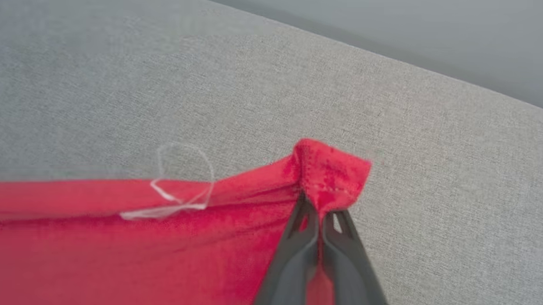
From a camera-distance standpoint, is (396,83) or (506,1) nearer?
(396,83)

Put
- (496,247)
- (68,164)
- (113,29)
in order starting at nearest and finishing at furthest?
(496,247) < (68,164) < (113,29)

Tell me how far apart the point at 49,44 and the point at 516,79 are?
638 mm

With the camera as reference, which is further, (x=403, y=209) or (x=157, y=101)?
(x=157, y=101)

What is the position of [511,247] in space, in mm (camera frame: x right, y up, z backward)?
(200, -80, -207)

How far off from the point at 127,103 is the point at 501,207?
353mm

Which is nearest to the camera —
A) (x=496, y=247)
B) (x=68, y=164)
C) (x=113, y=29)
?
(x=496, y=247)

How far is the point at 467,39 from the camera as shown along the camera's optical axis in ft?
1.339

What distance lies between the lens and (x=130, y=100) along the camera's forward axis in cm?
28.9

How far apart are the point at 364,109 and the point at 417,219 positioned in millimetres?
113

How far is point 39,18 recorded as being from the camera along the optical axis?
1.137 ft

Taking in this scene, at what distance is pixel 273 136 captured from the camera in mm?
262

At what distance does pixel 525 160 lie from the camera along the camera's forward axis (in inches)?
9.33

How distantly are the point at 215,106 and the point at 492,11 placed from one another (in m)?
0.390

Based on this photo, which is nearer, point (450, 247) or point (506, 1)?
point (450, 247)

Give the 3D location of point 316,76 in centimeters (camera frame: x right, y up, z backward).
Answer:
(4.6, 7.7, -29.1)

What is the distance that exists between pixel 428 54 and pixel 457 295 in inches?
16.06

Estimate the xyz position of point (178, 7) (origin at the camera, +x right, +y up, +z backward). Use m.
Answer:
(-0.104, 0.165, -0.345)

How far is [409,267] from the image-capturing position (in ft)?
0.686

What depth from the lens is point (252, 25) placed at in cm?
32.7

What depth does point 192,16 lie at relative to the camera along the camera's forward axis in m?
0.337

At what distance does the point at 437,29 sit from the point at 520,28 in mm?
109

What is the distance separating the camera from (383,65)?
0.295 meters
